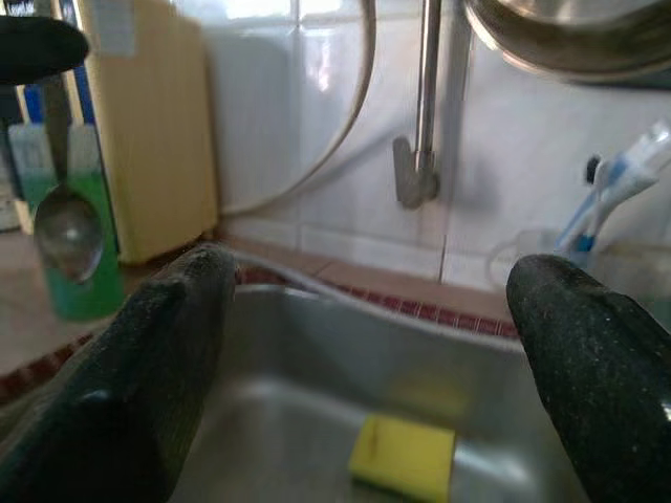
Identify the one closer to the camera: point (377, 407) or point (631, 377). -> Point (631, 377).
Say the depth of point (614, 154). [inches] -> Approx. 14.7 inches.
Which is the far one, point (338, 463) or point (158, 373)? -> Point (338, 463).
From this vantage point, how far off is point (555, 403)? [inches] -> Approx. 3.1 inches.
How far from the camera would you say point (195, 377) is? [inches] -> Approx. 3.0 inches.
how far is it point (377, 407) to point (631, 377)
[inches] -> Approx. 17.1 inches.
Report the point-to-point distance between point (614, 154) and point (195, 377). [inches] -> Approx. 16.5 inches.
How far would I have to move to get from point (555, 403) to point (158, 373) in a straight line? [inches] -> Approx. 2.8 inches.
